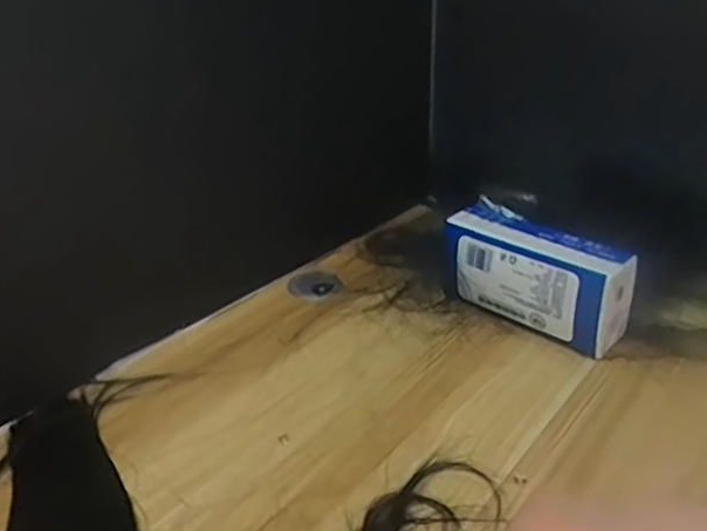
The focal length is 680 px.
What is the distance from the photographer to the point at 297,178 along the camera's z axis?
81.6cm

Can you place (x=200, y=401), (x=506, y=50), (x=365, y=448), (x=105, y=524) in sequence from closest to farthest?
(x=105, y=524)
(x=365, y=448)
(x=200, y=401)
(x=506, y=50)

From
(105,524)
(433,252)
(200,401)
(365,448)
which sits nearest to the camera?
(105,524)

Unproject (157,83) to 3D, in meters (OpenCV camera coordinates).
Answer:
(-0.235, -0.218, 0.817)

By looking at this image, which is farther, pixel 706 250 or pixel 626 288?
pixel 706 250

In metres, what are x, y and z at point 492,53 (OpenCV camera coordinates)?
(0.139, -0.212, 0.683)

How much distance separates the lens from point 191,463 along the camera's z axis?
51.7 cm

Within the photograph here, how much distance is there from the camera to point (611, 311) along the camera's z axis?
1.973 ft

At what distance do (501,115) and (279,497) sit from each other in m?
0.472

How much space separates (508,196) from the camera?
0.885m

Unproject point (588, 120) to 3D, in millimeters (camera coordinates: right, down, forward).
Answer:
(196, -121, 569)

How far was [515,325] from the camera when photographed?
0.668 m

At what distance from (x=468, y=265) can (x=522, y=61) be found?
0.652ft

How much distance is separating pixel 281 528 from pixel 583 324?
12.90 inches

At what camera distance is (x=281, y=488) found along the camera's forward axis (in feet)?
1.615

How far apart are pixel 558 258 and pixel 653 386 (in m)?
0.143

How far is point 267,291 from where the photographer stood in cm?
73.7

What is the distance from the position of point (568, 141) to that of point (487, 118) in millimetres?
134

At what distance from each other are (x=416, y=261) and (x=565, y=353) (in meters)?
0.232

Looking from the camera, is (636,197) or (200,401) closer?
(200,401)

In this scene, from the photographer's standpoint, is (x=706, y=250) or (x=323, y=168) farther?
(x=323, y=168)

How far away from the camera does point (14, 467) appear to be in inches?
20.19

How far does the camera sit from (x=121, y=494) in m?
0.491
